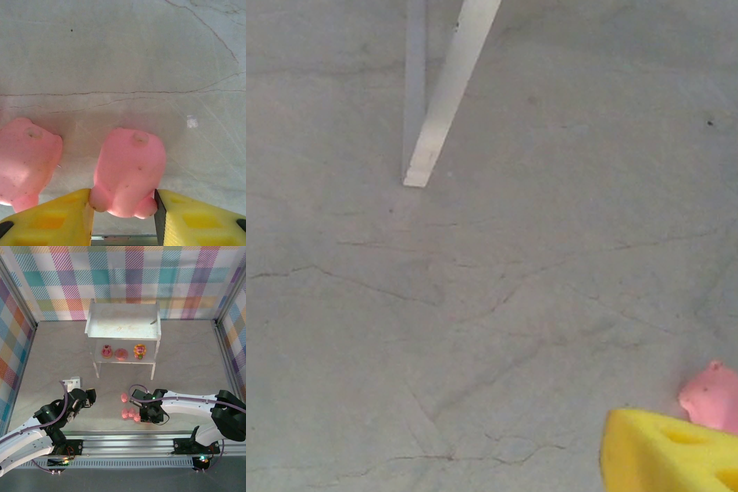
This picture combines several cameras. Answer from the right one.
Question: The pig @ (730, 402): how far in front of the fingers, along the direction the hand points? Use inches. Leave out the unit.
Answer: 4.4

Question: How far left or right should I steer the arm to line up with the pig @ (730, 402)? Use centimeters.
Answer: right by 13.8

